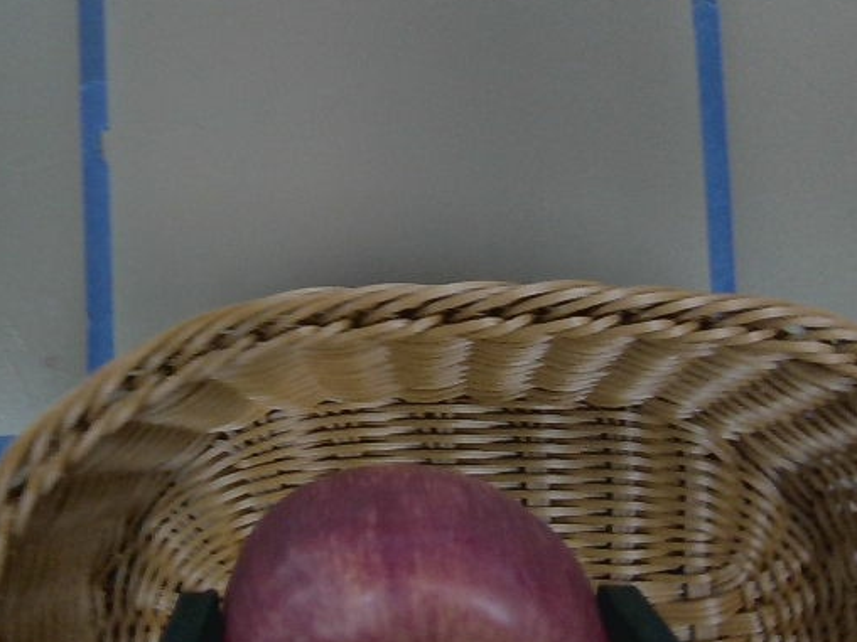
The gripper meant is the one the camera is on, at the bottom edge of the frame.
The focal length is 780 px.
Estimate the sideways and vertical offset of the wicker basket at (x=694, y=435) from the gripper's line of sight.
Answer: right 112 mm / up 11 mm
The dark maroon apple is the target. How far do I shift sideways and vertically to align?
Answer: left 2 mm / up 16 mm
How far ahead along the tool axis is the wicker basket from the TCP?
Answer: 124 mm
